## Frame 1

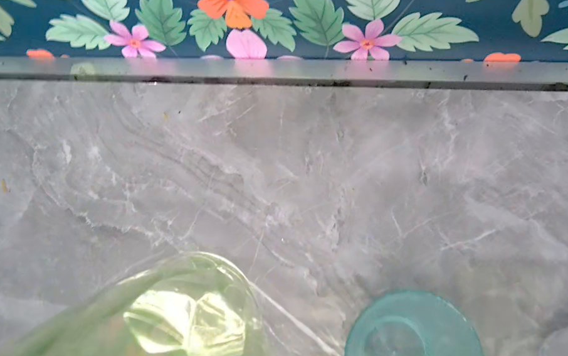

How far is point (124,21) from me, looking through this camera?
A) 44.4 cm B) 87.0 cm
A)
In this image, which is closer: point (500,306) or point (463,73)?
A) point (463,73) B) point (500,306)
B)
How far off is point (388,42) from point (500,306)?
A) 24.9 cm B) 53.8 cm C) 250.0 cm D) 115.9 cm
A)
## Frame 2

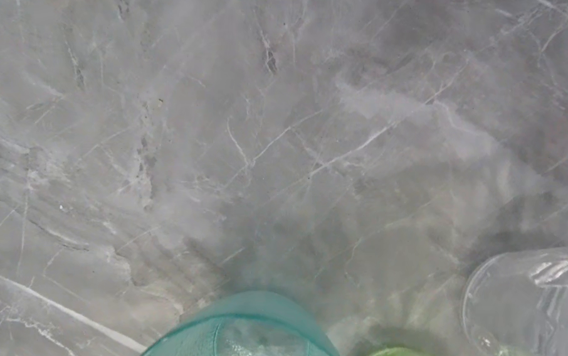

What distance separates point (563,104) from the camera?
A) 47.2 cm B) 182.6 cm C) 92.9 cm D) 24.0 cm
D)
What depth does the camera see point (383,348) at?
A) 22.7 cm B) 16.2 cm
A)
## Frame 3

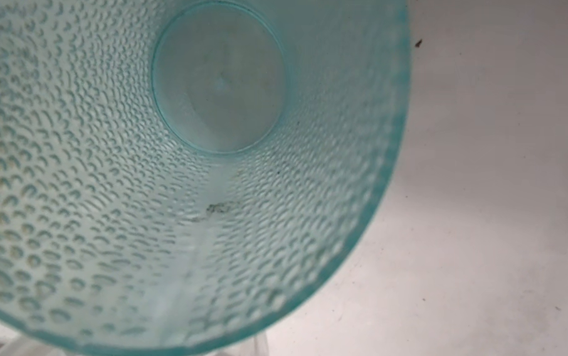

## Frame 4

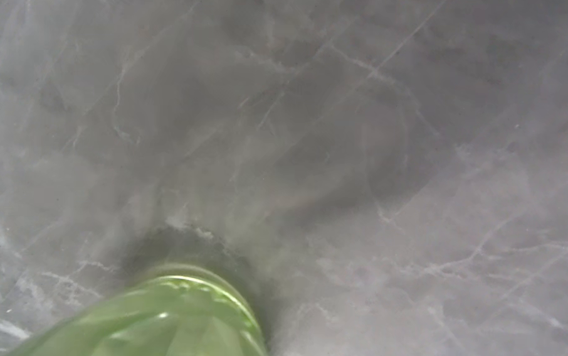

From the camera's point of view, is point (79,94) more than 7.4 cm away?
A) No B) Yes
B)
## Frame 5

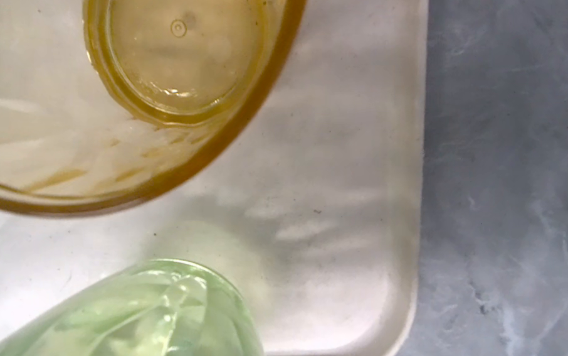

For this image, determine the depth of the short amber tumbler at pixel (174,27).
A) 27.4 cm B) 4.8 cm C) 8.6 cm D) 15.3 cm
D)
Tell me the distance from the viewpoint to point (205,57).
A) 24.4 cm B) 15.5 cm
B)
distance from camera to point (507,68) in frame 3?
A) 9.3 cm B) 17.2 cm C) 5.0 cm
B)
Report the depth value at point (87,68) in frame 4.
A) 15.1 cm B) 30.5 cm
A)
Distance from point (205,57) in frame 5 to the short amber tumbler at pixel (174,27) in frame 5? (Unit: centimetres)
1.4 cm
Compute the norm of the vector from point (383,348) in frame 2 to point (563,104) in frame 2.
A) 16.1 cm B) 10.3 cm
A)
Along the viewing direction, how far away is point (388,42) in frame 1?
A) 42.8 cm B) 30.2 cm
A)
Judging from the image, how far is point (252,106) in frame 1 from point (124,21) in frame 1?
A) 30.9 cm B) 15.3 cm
B)
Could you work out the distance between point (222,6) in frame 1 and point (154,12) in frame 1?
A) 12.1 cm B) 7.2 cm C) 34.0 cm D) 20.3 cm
B)
